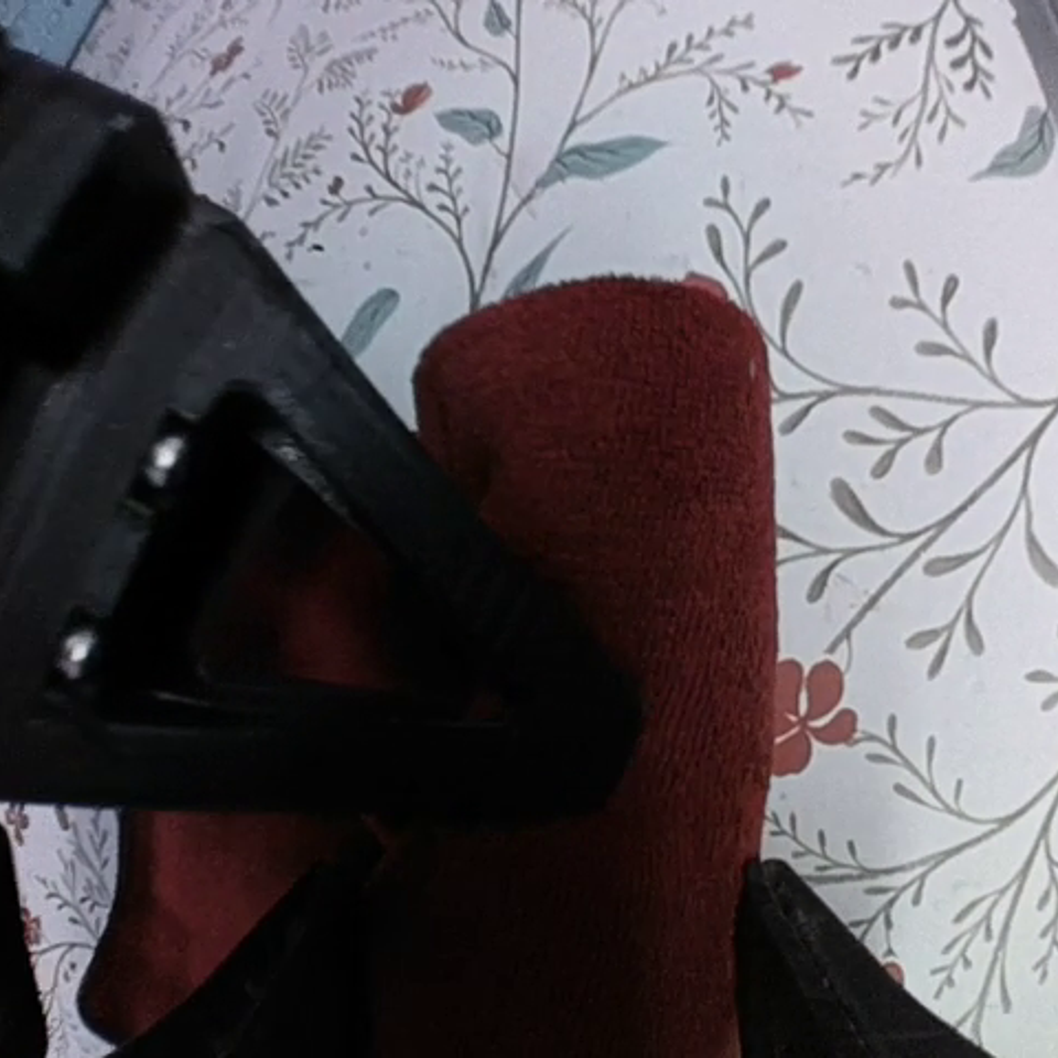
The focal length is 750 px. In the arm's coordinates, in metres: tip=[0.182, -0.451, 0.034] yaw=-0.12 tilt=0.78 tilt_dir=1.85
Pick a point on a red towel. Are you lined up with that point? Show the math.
Red towel: at (594, 413)
Going straight down, the gripper lands at: (549, 898)
Error right in the picture ≈ 0.014 m
Error up in the picture ≈ 0.059 m
Picture right, in the arm's axes = (cos(yaw), sin(yaw)) = (cos(-0.12), sin(-0.12)) = (0.993, -0.120)
Picture up, in the arm's axes = (-sin(yaw), cos(yaw)) = (0.120, 0.993)
Move = error right * picture right + error up * picture up = 0.014 * (0.993, -0.120) + 0.059 * (0.120, 0.993) = (0.021, 0.057) m
Goal = tip + move = (0.182, -0.451) + (0.021, 0.057) = (0.203, -0.394) m
Distance to move = sqrt(0.021^2 + 0.057^2) = 0.061 m
Lined up (within 0.02 m)? 0.061 >= 0.02, so no
